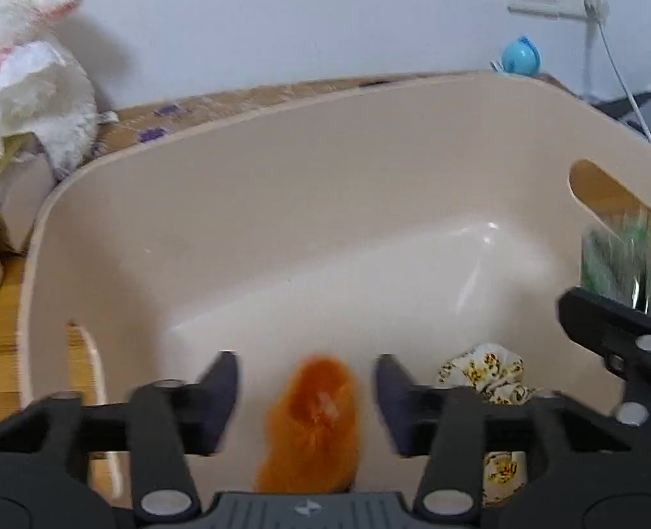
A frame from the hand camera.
<question>Distance from the surface at (231, 454) to the surface at (17, 330)?
A. 50mm
B. 76mm
C. 177mm
D. 116mm</question>
<answer>C</answer>
<question>I need the actual distance from the surface at (48, 167) to the surface at (550, 297), not the on-screen one.
A. 421mm
B. 205mm</question>
<answer>A</answer>
<question>Distance, the surface at (305, 171) to the surface at (490, 289)?
A. 224mm
B. 139mm
C. 54mm
D. 87mm</question>
<answer>B</answer>
<question>closest to cam between the surface at (17, 330) and the surface at (48, 167)?
A. the surface at (17, 330)
B. the surface at (48, 167)</question>
<answer>A</answer>
<question>In this picture, how far from the camera is the surface at (305, 171)?
A. 261mm
B. 563mm</question>
<answer>A</answer>
<question>Let me know the depth of the surface at (550, 297).
A. 195mm
B. 285mm</question>
<answer>B</answer>
<question>Relative to the camera, is the surface at (490, 289) farther off than the surface at (231, 454)?
A. No
B. Yes</question>
<answer>B</answer>
<question>depth from camera for the surface at (343, 136)
A. 546mm
B. 1156mm
C. 257mm
D. 121mm</question>
<answer>C</answer>
